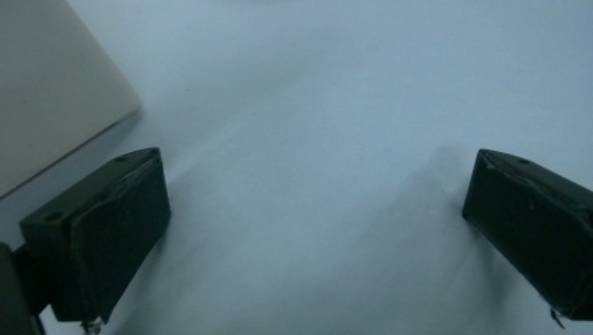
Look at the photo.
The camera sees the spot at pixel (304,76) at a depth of 11.6 centimetres.
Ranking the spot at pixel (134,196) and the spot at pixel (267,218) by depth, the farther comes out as the spot at pixel (267,218).
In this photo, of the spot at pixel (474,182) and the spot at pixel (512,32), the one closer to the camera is the spot at pixel (474,182).
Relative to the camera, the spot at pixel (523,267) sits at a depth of 6.8 centimetres.
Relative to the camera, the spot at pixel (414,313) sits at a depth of 8.5 centimetres.
